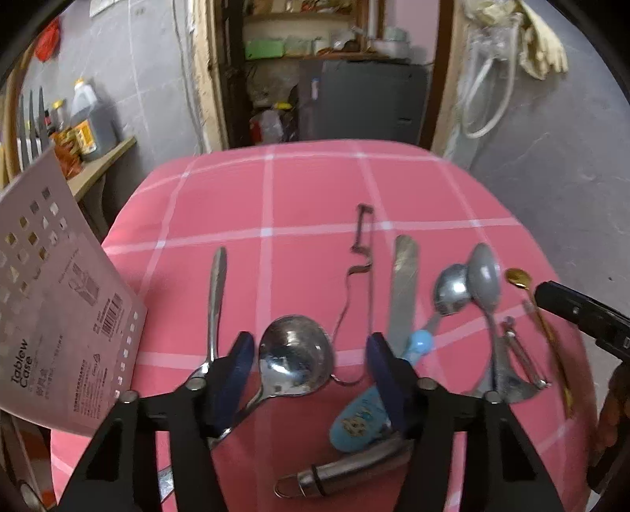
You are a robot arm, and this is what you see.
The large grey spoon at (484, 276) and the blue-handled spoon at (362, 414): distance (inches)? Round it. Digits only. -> 5
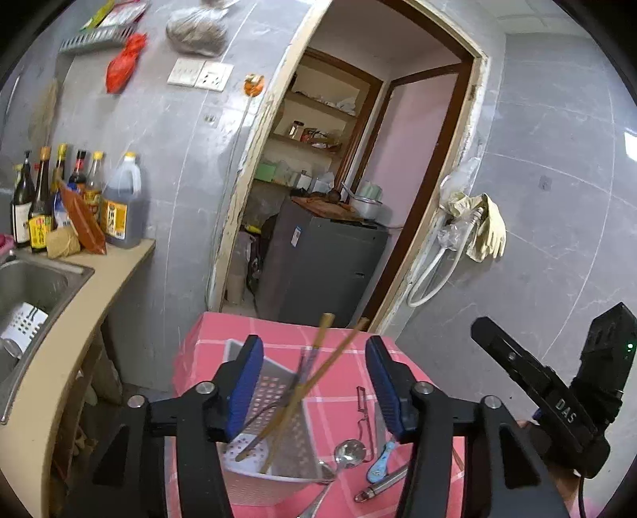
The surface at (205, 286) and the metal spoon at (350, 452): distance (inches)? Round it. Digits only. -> 26
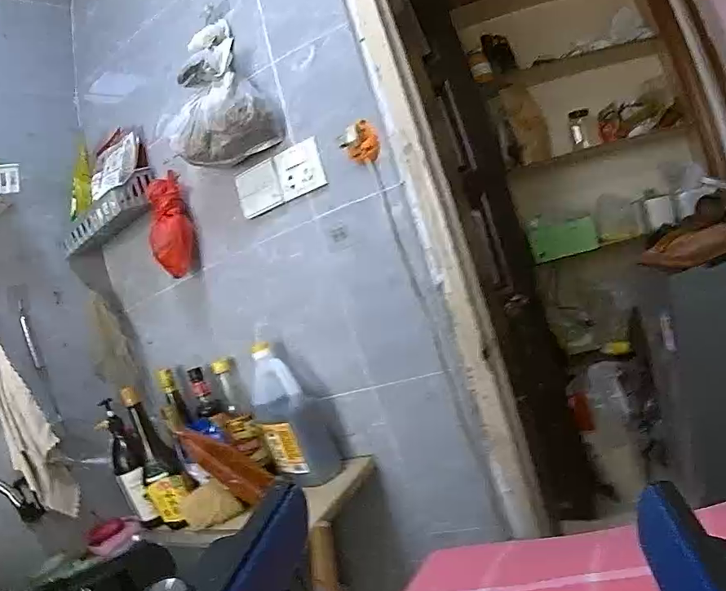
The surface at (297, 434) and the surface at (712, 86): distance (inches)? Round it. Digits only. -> 70
